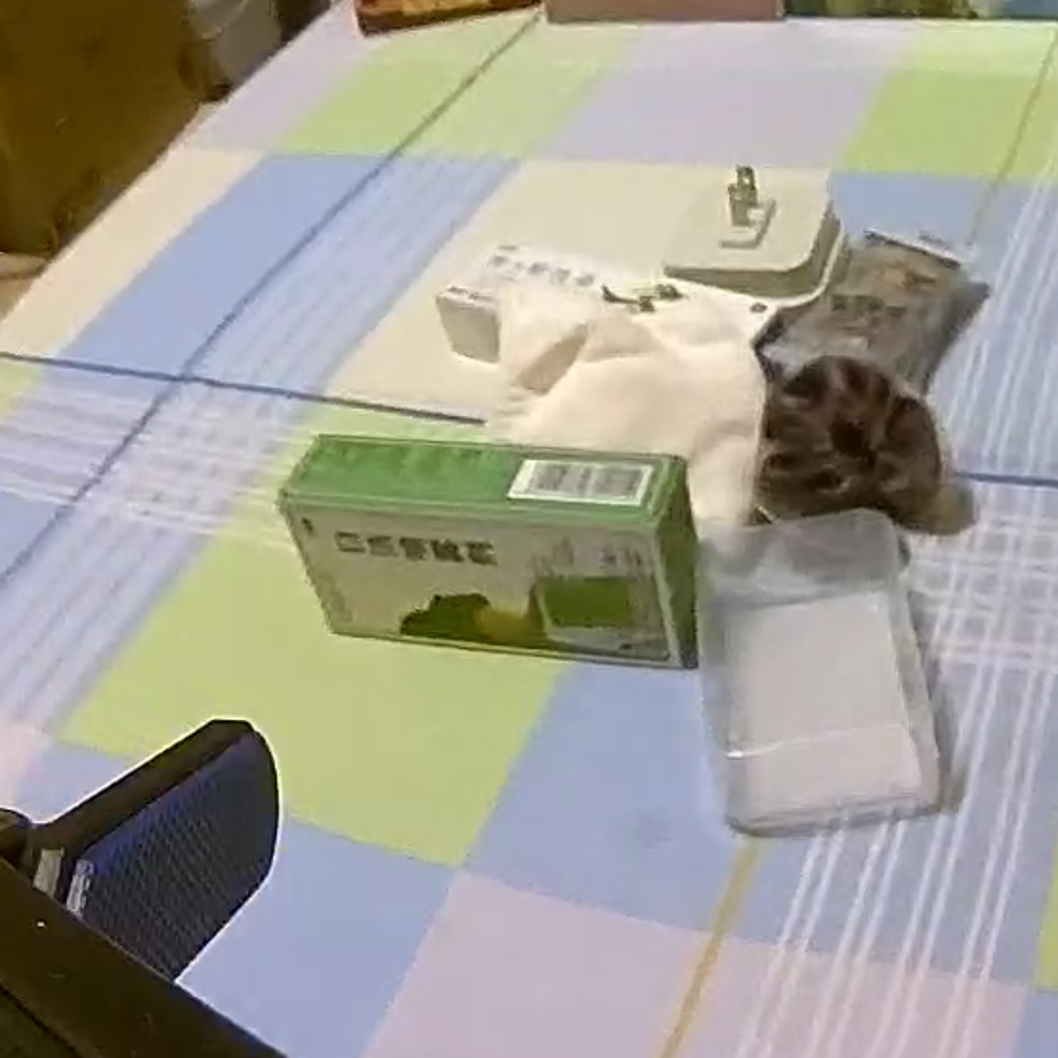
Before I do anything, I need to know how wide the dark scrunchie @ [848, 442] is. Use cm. about 5.3 cm
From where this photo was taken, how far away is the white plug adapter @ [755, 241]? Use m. about 0.510 m
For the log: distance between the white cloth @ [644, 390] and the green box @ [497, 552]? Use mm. about 73 mm
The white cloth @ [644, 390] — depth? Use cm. about 43.0 cm
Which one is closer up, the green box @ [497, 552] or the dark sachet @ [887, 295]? the green box
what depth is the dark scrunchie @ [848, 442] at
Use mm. about 419 mm
